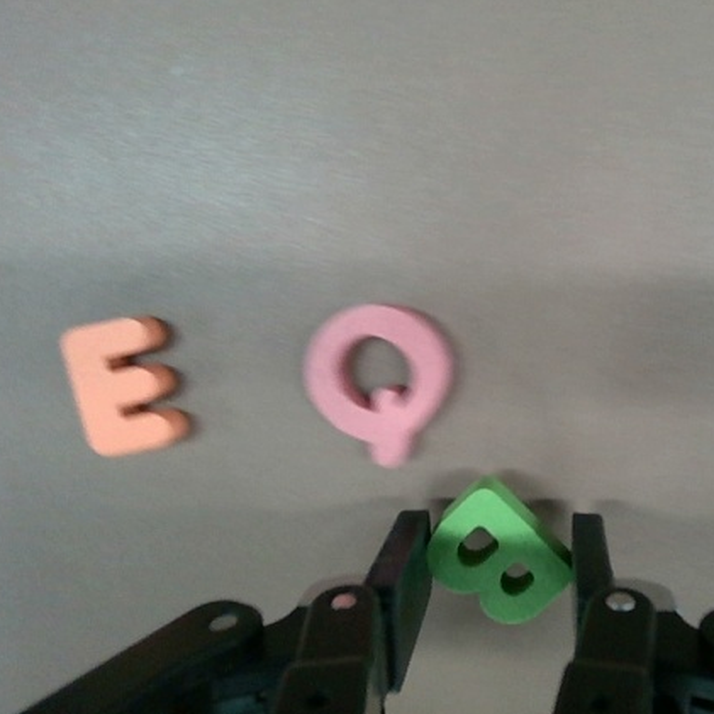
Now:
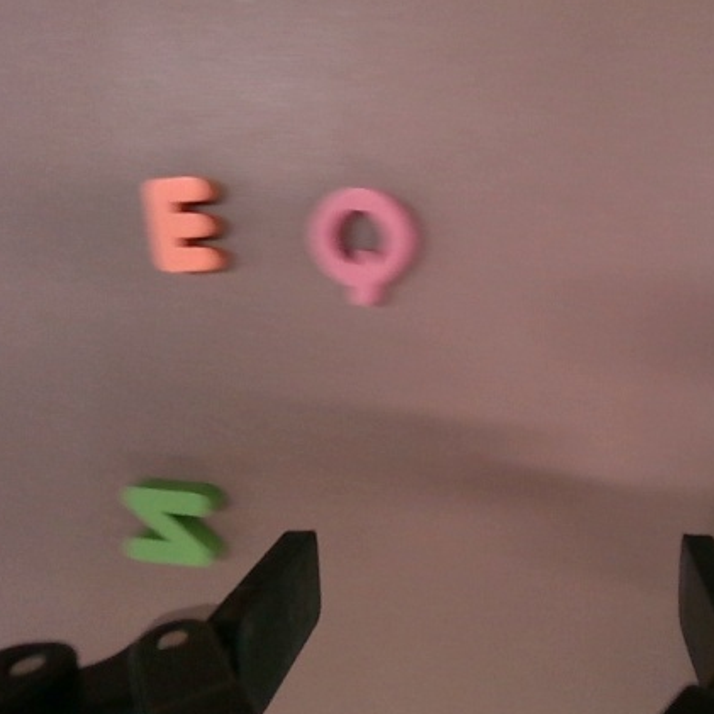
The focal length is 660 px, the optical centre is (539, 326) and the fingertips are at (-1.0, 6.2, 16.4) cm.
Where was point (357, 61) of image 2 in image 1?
[344, 135]
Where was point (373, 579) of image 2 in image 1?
out of view
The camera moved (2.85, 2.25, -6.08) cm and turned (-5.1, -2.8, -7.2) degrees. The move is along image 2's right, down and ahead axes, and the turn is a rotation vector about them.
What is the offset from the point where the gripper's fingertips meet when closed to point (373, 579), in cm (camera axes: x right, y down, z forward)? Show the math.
Same point in image 1: out of view, so can't triangulate
Depth ≈ 24.9 cm
Right of the camera = (x - centre x) * depth / focal length = (373 - 539) * 24.9 / 660 = -6.3 cm
Down from the camera = (y - centre y) * depth / focal length = (579 - 326) * 24.9 / 660 = 9.5 cm
From the fingertips = (right, down, depth) - fingertips = (-6.3, 9.5, 24.9) - (-1.0, 6.2, 16.4) = (-5.3, 3.3, 8.5) cm
Is that point where the fingertips would close? no
